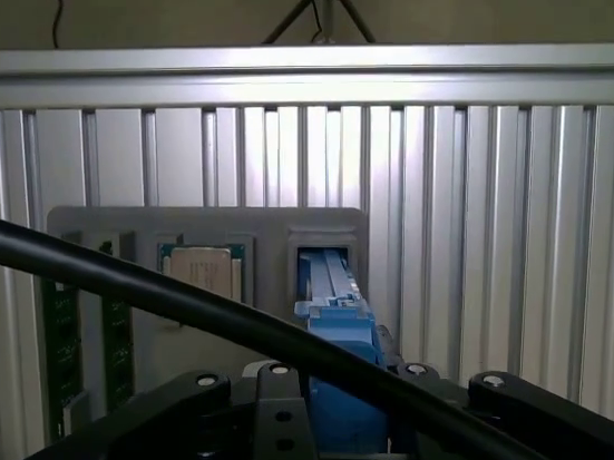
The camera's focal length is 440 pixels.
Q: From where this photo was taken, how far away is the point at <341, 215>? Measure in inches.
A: 11.0 inches
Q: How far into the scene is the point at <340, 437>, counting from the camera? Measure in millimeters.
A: 109 millimeters
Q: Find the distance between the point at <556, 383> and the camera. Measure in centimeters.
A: 29.3 centimeters
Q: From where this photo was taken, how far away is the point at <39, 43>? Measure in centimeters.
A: 110.2 centimeters
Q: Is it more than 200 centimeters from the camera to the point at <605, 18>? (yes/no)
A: No
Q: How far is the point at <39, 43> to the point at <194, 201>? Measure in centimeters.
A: 112.1 centimeters
